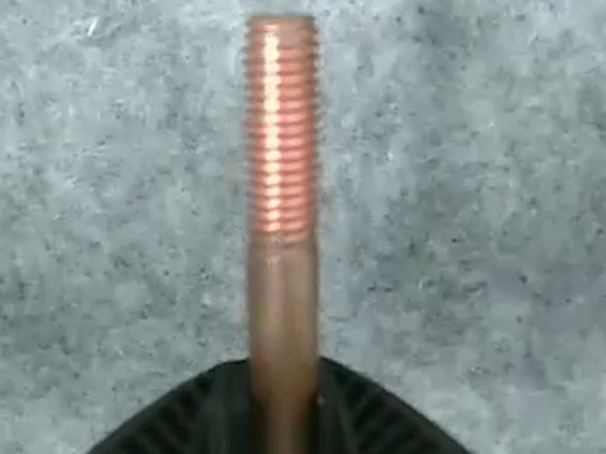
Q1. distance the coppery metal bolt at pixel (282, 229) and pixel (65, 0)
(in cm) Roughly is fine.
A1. 7 centimeters

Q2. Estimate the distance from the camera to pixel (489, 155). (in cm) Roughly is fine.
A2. 16 centimeters

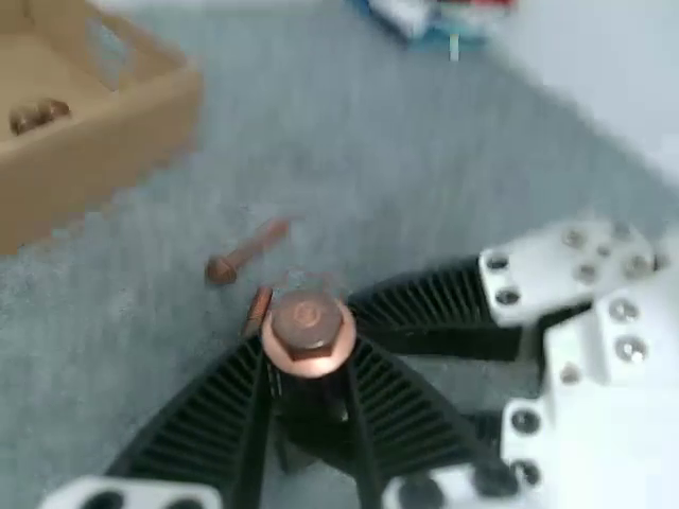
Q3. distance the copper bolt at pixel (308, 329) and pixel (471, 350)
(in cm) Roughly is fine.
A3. 6 centimeters

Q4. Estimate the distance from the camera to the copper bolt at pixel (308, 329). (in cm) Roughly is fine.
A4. 11 centimeters

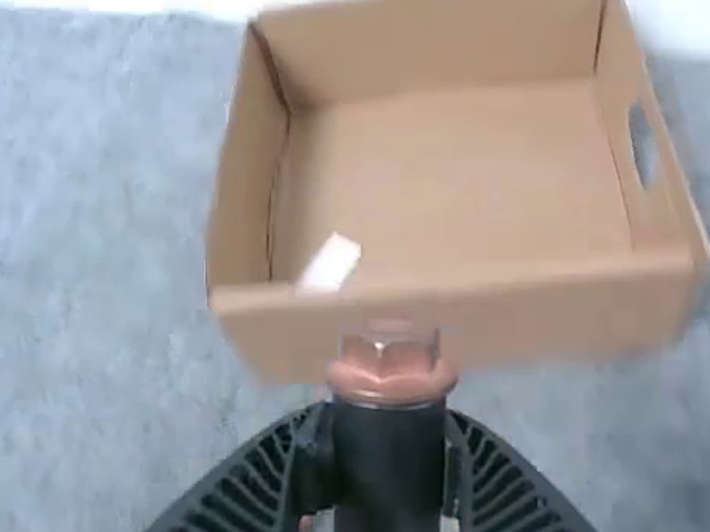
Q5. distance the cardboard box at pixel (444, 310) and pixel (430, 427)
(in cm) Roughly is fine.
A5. 15 centimeters

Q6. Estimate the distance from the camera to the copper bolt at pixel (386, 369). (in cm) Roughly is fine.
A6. 11 centimeters

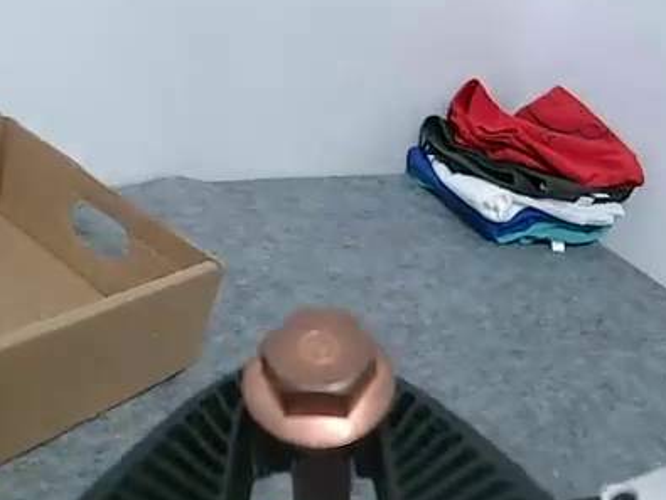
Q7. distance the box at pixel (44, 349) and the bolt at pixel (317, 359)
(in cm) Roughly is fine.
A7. 22 centimeters

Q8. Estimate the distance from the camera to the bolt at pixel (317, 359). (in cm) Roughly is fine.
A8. 11 centimeters

